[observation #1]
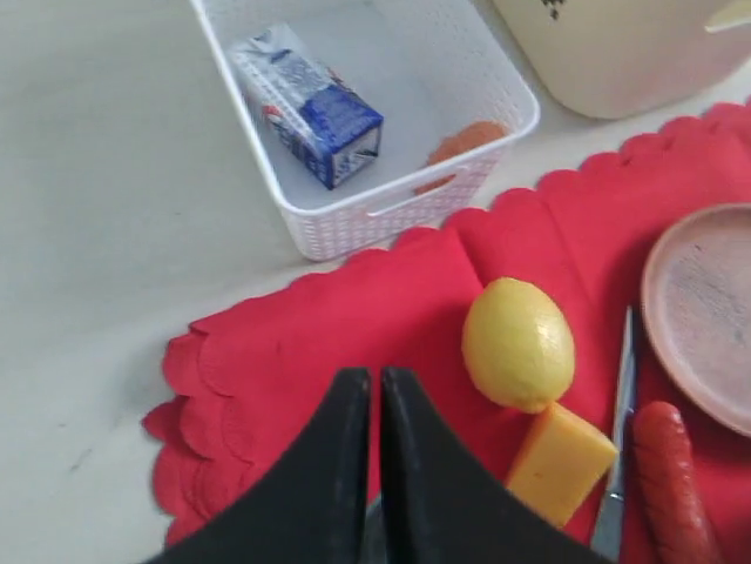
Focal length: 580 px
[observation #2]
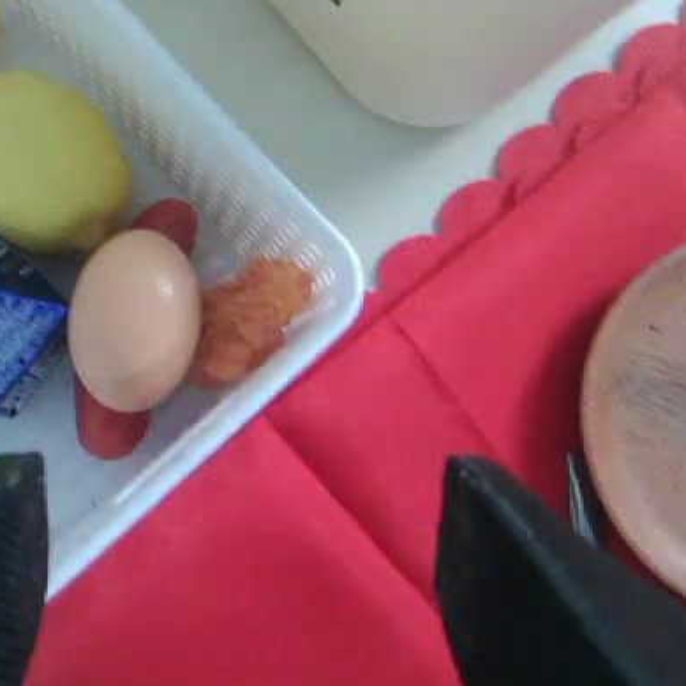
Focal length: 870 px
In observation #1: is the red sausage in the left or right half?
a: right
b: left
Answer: a
